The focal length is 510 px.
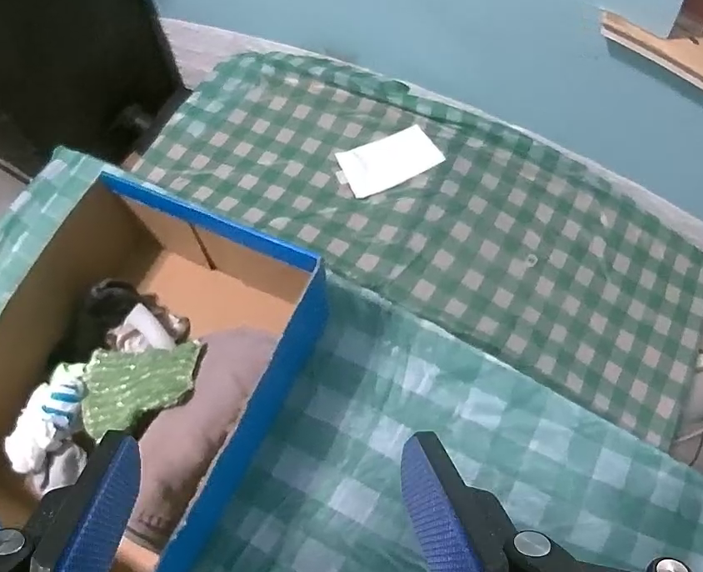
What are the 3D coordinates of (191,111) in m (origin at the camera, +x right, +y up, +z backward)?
(-0.337, 0.384, -1.033)

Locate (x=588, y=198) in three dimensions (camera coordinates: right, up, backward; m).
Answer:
(0.463, 0.171, -0.914)

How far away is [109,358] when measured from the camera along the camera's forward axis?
40.5 centimetres

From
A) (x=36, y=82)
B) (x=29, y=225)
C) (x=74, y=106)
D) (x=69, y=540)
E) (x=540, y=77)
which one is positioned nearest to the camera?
(x=69, y=540)

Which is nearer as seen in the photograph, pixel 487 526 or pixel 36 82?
pixel 487 526

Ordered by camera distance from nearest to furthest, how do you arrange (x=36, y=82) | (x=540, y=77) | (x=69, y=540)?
(x=69, y=540)
(x=540, y=77)
(x=36, y=82)

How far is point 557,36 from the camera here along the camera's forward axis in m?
0.722

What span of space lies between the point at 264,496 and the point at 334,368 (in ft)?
0.414

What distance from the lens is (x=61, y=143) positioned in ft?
3.454

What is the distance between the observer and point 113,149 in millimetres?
1239

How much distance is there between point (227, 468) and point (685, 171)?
891 millimetres

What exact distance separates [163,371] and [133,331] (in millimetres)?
71

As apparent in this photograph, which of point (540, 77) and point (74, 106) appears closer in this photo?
point (540, 77)

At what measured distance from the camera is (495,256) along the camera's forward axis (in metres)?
0.877

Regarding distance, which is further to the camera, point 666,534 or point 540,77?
point 540,77

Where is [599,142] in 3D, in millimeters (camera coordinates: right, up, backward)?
(467, 266, -853)

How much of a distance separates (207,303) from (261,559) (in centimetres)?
23.9

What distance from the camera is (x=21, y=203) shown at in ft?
1.735

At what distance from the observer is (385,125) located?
3.303ft

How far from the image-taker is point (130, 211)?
0.455 m

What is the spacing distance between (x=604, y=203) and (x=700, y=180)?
0.205m

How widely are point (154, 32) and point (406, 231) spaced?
86.0cm

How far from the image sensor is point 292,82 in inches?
41.58
